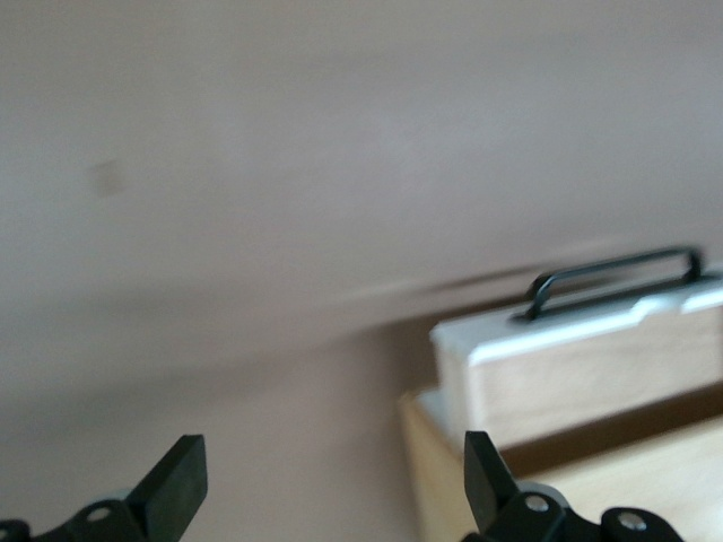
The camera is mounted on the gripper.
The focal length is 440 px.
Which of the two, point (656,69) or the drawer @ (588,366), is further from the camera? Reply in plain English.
Of the pair point (656,69) and the drawer @ (588,366), the one farther out is point (656,69).
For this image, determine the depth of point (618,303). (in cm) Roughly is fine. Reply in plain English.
Looking through the camera, point (618,303) is about 37 cm away.
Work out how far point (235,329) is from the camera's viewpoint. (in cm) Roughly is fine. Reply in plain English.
The camera depth at point (235,329) is 46 cm.
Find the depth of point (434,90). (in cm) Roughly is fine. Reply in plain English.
The camera is separated from point (434,90) by 47 cm.
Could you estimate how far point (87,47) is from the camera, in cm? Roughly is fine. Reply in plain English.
Point (87,47) appears at a camera distance of 39 cm.
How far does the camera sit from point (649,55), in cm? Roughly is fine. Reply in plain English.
The camera depth at point (649,55) is 52 cm.
